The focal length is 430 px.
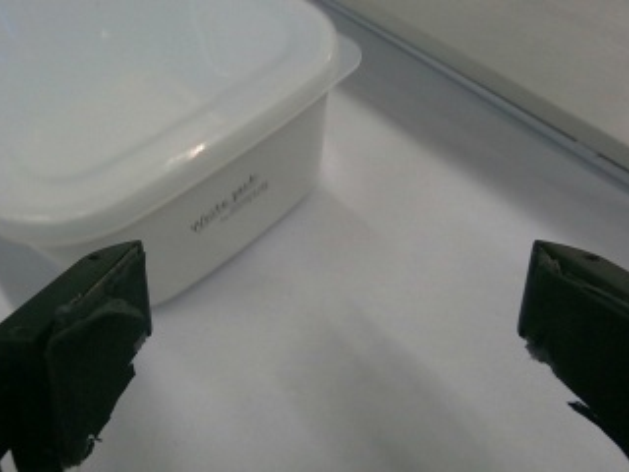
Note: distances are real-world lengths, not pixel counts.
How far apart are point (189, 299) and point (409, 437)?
9.0cm

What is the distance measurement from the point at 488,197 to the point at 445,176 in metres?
0.020

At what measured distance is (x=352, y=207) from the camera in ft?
0.592

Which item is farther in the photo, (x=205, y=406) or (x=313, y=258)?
(x=313, y=258)

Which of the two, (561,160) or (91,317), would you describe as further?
(561,160)

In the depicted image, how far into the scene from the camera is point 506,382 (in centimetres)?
14.4

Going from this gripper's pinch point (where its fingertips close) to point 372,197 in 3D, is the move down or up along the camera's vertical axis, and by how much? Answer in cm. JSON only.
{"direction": "up", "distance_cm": 2.5}

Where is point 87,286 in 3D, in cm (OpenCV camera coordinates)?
(-3.9, 0.9, 7.1)

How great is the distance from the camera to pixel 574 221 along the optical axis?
17.4 cm

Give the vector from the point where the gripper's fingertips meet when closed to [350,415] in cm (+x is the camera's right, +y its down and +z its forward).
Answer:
(0.7, 5.0, 2.7)

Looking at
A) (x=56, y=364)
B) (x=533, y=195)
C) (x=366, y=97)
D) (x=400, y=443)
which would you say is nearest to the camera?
(x=56, y=364)

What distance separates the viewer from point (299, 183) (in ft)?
0.566

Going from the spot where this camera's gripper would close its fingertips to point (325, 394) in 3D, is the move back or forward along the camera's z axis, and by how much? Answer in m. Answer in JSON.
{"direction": "forward", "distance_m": 0.030}

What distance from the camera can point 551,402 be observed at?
0.141m

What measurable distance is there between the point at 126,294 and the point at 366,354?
9.2 centimetres

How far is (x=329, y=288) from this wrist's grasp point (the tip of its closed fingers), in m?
0.051

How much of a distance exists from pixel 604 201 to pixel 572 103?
0.044m

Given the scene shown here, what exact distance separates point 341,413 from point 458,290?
0.206 ft

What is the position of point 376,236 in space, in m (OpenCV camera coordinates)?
(0.025, 0.000, 0.173)

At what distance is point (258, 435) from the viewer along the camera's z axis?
0.136 metres

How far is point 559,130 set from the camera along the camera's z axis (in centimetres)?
19.0

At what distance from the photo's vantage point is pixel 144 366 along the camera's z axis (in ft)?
0.480

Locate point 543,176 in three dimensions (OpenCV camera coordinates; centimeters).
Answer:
(9.8, -2.6, 18.6)

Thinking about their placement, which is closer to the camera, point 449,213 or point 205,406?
point 205,406

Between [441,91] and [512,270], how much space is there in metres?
0.099

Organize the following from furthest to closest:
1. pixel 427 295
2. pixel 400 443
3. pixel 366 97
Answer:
pixel 366 97 > pixel 427 295 > pixel 400 443

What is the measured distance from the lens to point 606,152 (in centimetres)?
17.8
